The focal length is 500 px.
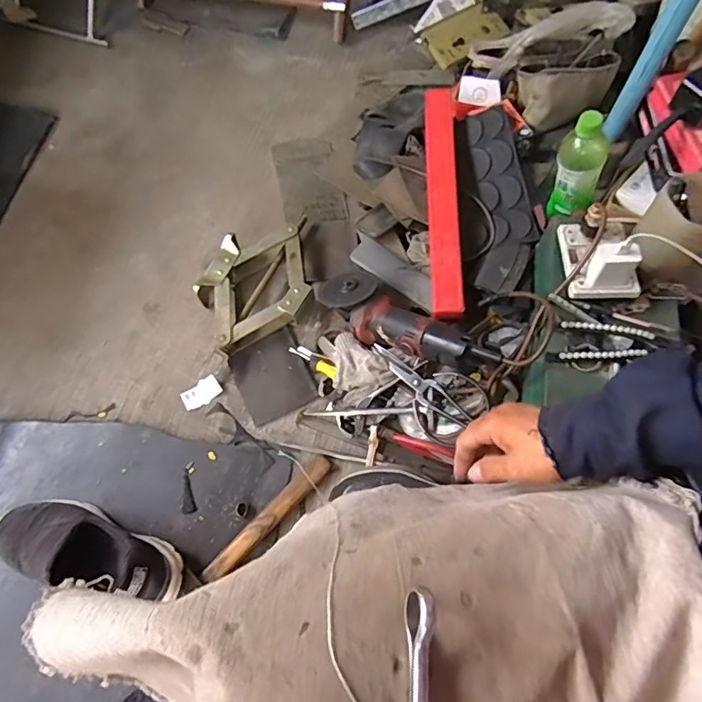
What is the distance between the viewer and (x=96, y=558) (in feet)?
1.996

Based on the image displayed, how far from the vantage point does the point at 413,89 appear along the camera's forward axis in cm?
97.8

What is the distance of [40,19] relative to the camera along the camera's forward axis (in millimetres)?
1003

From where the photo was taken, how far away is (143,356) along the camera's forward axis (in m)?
0.789

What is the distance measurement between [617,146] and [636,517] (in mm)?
627

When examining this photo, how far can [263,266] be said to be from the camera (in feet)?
2.756

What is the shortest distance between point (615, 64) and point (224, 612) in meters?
0.906

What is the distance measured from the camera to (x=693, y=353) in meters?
0.668

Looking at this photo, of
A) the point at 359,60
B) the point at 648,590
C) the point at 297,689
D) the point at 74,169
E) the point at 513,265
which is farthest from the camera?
the point at 359,60

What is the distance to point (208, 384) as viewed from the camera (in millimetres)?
767

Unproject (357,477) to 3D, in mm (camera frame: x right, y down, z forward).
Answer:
(9, 174, 683)

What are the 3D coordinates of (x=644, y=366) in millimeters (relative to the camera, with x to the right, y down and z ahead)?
(228, 12, 388)

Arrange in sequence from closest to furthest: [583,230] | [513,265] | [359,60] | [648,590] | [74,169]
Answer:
[648,590]
[583,230]
[513,265]
[74,169]
[359,60]

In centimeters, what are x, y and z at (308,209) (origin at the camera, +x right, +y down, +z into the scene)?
(-7.6, -25.3, 89.1)

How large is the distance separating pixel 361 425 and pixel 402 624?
1.464 feet

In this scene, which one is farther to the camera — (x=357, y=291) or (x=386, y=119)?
(x=386, y=119)

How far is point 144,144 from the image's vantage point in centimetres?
94.4

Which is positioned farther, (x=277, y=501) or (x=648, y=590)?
(x=277, y=501)

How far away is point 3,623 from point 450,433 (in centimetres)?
61.5

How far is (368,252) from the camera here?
81.3 cm

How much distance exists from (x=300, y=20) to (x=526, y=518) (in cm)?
105.7

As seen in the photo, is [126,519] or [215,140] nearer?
[126,519]

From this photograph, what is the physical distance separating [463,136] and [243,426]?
0.599 m
